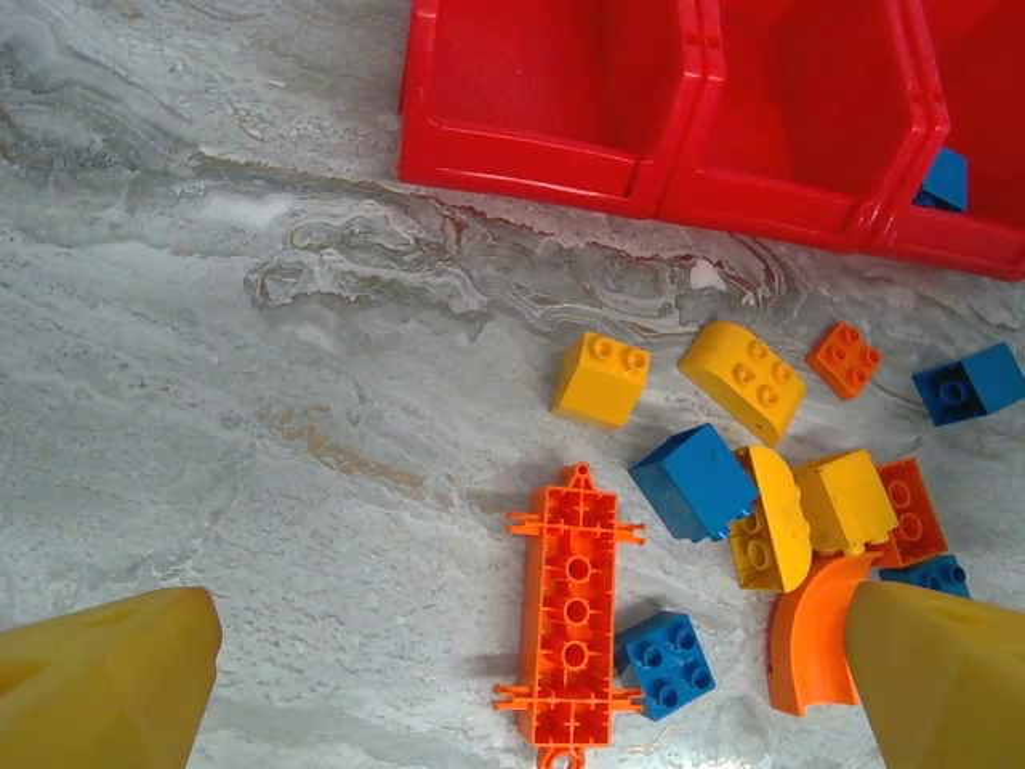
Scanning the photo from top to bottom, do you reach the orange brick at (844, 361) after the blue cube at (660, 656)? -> no
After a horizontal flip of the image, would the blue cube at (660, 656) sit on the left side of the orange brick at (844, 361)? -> no
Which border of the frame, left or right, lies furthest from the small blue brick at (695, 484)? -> left
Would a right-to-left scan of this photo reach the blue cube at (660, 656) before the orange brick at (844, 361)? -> no
